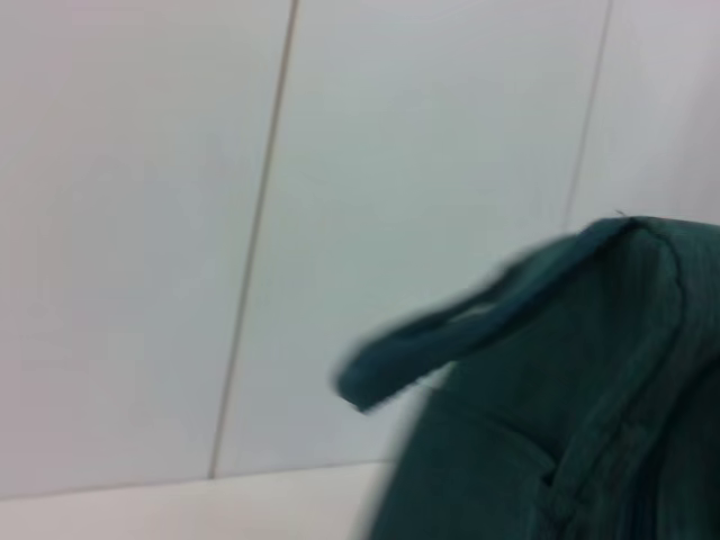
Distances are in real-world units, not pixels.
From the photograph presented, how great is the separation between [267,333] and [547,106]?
1.173 feet

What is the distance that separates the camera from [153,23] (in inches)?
16.10

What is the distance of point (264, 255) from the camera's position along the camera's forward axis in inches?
19.18

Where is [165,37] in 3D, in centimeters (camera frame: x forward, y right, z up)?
(41.6, -11.2, 14.2)

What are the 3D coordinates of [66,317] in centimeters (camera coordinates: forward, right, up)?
(40.8, -16.9, -2.6)

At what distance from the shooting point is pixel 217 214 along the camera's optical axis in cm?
45.8

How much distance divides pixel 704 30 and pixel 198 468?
0.758 m

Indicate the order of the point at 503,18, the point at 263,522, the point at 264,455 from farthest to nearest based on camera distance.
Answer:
the point at 503,18 → the point at 264,455 → the point at 263,522

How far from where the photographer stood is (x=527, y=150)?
650mm

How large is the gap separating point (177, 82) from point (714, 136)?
73.1 cm

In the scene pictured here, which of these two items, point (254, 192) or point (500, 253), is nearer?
point (254, 192)

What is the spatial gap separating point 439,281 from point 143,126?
29.3 centimetres

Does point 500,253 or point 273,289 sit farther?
point 500,253

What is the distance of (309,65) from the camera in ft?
1.584

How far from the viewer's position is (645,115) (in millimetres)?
770

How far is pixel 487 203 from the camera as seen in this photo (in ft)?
2.059

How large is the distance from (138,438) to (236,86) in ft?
0.784

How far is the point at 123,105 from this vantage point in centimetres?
40.7

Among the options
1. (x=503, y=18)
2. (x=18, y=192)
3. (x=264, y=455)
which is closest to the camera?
(x=18, y=192)

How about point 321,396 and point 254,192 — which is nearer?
point 254,192

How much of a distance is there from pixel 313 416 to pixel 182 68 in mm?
276

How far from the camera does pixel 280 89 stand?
0.471 m

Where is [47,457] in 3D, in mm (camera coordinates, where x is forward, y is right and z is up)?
(415, -183, -111)
